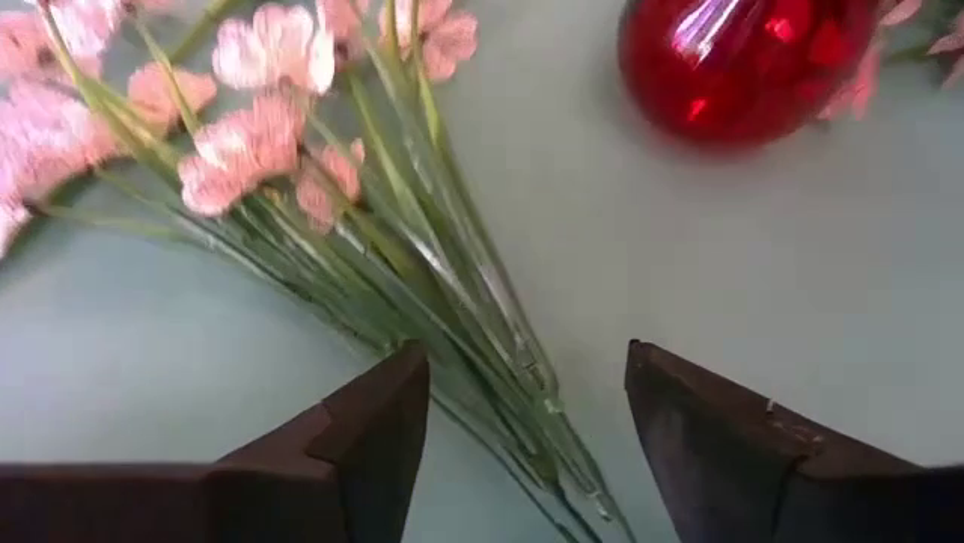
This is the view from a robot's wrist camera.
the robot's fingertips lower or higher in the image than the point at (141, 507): higher
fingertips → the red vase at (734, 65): 95 millimeters
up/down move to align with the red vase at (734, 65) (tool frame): up by 64 millimeters
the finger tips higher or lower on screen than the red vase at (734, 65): lower
